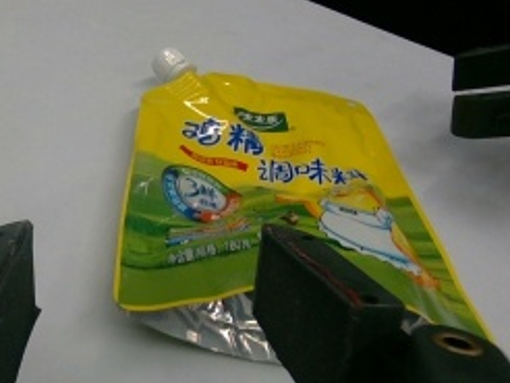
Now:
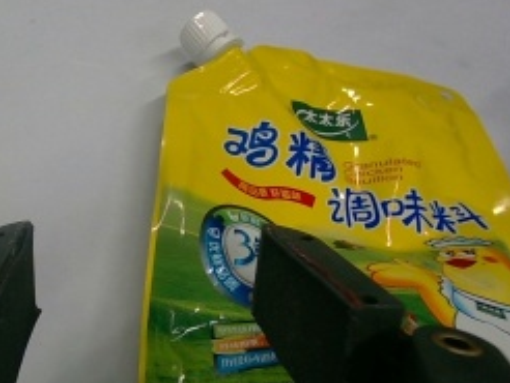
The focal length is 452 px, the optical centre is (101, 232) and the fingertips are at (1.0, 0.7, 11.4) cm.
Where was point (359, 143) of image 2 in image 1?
[282, 133]
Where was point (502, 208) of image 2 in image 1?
[383, 171]
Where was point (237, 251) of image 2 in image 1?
[187, 188]
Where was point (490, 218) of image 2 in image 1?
[373, 177]
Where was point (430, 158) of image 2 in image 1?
[333, 141]
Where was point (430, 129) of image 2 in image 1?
[335, 124]
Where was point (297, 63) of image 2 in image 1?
[240, 84]
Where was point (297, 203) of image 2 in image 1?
[234, 168]
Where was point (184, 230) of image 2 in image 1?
[149, 176]
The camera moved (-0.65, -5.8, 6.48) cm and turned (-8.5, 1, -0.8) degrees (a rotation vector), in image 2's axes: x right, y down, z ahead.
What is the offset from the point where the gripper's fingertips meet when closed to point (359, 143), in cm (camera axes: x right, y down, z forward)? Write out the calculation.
Same point in image 1: (282, 133)
Lens distortion: small
Without the rotation = (282, 133) rotated by (8.5, -1, 0.8) degrees = (283, 63)
Shift in y = 63 − 143 = -80 px
Pixels from centre = 63 − 232 = -169 px
Depth = (focal length × move down − pixels from centre × move ahead) ÷ shift = (452 × (-5.8) − (-169) × 6.48) ÷ (-80) = (-2621.6 − (-1095.12)) ÷ (-80) = -1526.48 ÷ (-80) = 19.1 cm
Right of the camera = (x − centre x) × depth ÷ focal length = (359 − 101) × 19.1 ÷ 452 = 10.9 cm
Down from the camera = (y − centre y) × depth ÷ focal length = (143 − 232) × 19.1 ÷ 452 = -3.8 cm
From the fingertips = (right, down, depth) − fingertips = (10.9, -3.8, 19.1) − (1.0, 0.7, 11.4) = (9.9, -4.5, 7.7) cm
Between the fingers? no
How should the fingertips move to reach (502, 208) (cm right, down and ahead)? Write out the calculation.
Same point in image 1: (383, 171)
Lens distortion: small
Without the rotation = (383, 171) rotated by (8.5, -1, 0.8) degrees = (382, 106)
Shift in x = 382 − 502 = -120 px
Pixels from centre = 382 − 101 = 281 px
Depth = (focal length × move right − pixels from centre × move ahead) ÷ shift = (452 × (-0.65) − 281 × 6.48) ÷ (-120) = (-293.8 − 1820.88) ÷ (-120) = -2114.68 ÷ (-120) = 17.6 cm
Right of the camera ≈ 15.8 cm
Down from the camera ≈ -1.0 cm
From the fingertips = (right, down, depth) − fingertips = (15.8, -1.0, 17.6) − (1.0, 0.7, 11.4) = (14.8, -1.7, 6.2) cm
Between the fingers? no
